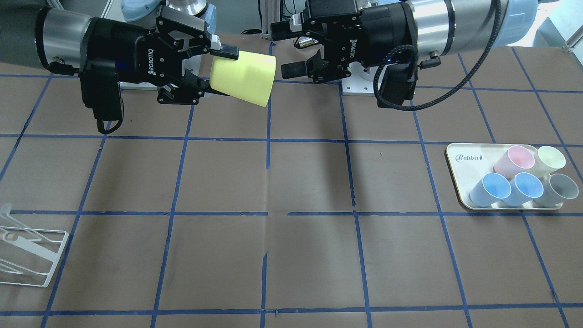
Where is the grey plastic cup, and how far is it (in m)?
(557, 188), 0.881 m
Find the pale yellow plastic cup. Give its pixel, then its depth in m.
(547, 159), 0.922 m
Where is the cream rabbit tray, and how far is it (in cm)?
(468, 163), 95.4 cm
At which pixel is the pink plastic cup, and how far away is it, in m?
(517, 160), 0.920 m
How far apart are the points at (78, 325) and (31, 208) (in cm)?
34.6
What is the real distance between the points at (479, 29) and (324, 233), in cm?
57.9
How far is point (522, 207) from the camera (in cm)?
88.2
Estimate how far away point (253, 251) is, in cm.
80.1
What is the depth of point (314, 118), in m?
1.03
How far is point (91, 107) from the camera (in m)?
0.38
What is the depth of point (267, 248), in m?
0.80
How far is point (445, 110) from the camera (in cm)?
105.8
